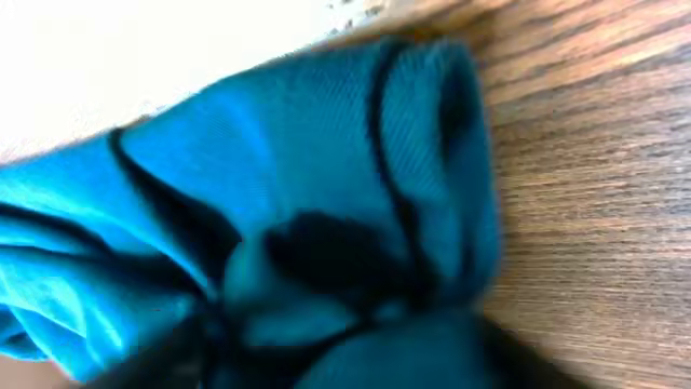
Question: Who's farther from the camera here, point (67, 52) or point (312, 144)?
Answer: point (67, 52)

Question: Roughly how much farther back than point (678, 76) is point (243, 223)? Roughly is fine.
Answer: 2 inches

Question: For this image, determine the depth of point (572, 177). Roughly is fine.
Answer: 3 inches

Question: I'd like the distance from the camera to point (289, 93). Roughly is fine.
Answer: 3 inches

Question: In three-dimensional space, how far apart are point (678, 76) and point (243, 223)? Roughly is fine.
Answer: 4 inches

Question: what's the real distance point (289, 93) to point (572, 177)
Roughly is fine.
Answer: 2 inches

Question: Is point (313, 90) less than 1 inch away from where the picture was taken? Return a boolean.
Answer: false

